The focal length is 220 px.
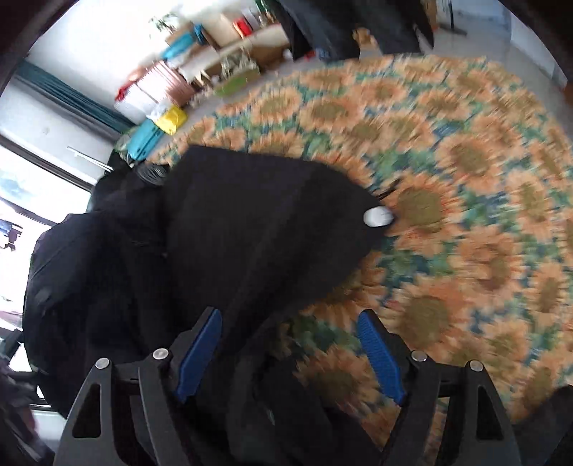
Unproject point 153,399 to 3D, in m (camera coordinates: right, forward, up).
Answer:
(-0.039, 0.044, -0.045)

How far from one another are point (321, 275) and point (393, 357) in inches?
4.30

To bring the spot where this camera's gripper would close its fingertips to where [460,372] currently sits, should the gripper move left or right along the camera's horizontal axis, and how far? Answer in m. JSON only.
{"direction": "right", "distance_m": 0.065}

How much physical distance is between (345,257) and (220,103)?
1741 millimetres

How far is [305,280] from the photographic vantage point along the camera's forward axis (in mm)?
180

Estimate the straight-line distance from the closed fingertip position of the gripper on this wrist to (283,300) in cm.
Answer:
5.4

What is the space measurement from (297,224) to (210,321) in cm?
10.6

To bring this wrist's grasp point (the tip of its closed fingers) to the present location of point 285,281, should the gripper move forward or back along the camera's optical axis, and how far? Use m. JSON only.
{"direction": "forward", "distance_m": 0.048}

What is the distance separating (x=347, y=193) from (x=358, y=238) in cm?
4.0

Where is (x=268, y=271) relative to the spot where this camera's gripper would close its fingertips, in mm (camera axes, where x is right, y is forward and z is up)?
(-17, 45, 17)

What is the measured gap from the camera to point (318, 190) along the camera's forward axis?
0.592 ft

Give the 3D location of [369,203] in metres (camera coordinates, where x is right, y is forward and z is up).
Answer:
(0.067, 0.174, 0.036)

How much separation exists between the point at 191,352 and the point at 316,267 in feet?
0.405

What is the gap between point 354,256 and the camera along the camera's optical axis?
6.63 inches

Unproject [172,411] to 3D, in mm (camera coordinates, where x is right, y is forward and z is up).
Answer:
(-32, 43, -46)

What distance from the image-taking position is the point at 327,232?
0.581 feet

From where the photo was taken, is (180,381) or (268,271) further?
(268,271)

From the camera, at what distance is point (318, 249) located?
17.7 cm

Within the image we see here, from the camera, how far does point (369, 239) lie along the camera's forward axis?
167mm

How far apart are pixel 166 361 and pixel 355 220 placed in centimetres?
16.0

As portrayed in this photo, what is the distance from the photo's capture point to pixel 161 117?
1.352m

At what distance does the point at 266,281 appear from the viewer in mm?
175

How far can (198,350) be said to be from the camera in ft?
0.254

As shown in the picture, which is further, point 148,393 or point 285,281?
point 285,281
